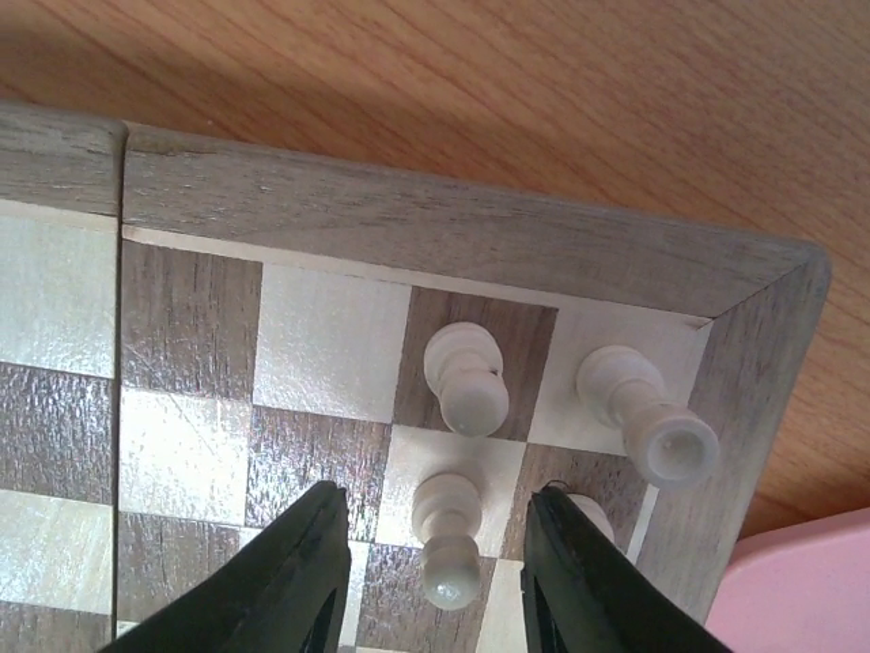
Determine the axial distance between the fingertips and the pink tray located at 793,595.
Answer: 3.6 centimetres
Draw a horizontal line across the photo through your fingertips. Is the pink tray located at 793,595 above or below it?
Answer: below
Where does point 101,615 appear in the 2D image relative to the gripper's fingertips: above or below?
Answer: below
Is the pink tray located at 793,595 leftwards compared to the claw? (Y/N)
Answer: N
